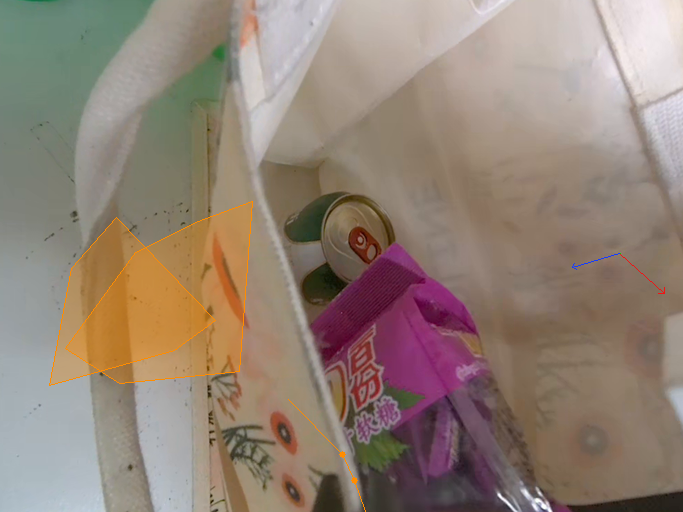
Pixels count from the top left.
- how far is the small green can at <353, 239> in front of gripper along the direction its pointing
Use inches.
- 7.4 in.
